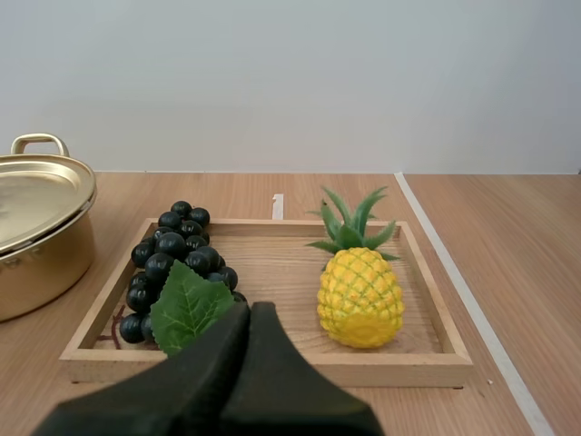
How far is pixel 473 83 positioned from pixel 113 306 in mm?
455

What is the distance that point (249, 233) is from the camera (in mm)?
350

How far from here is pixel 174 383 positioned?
61mm

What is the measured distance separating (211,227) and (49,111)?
28.5 centimetres

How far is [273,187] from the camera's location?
1.497ft

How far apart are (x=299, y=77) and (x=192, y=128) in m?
0.151

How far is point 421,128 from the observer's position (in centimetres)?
45.5

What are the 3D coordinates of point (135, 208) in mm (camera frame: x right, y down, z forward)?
(-184, -15, 411)

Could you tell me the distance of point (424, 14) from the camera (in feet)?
1.251

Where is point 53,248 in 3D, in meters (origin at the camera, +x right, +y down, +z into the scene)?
(-0.181, 0.020, 0.264)

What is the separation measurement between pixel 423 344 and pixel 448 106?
317 mm

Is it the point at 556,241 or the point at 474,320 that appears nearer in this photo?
the point at 474,320

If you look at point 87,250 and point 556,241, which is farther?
point 556,241

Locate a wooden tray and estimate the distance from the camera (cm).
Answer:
[427,273], 28.8 cm

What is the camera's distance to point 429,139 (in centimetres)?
46.3

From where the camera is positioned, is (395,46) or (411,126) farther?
(411,126)

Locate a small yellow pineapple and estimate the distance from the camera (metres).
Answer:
(360,291), 0.219 metres

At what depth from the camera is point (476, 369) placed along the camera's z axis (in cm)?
24.3

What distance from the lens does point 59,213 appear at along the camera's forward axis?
0.893 feet
